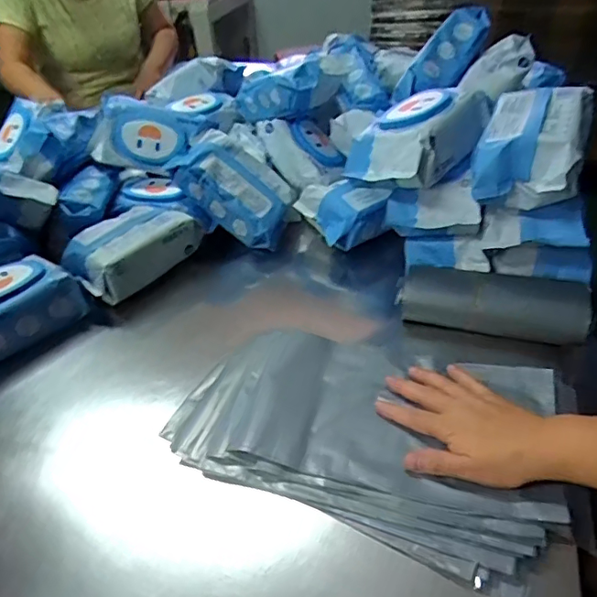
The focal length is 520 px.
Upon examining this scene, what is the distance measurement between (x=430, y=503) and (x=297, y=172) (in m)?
0.548

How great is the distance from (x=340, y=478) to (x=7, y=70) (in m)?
1.217

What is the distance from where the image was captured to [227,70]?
94.9 cm

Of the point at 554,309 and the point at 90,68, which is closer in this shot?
the point at 554,309

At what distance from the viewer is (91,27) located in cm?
124.6

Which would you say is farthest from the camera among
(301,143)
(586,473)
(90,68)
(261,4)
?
(261,4)

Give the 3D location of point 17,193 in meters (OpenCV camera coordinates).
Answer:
(-0.369, -0.138, 0.685)

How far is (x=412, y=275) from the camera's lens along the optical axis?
0.637 metres

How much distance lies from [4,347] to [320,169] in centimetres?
51.0

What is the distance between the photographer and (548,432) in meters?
0.442

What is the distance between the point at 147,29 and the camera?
4.424ft

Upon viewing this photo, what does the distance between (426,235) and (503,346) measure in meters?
0.161

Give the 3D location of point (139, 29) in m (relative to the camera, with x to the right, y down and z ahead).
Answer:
(-0.409, -0.691, 1.340)

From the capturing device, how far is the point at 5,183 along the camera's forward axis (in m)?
0.688

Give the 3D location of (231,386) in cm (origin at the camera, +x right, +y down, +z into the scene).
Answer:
(-7.3, 9.6, 56.8)

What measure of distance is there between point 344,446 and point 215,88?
0.725 metres

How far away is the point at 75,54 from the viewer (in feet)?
4.157

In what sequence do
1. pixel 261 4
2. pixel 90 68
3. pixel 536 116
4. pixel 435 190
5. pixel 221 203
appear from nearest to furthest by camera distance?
pixel 536 116, pixel 435 190, pixel 221 203, pixel 90 68, pixel 261 4

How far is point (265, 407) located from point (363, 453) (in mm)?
112

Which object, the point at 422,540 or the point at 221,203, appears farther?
the point at 221,203

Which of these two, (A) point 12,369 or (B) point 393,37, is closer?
(A) point 12,369

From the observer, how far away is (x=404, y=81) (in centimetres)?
77.7

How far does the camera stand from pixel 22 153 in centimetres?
78.0
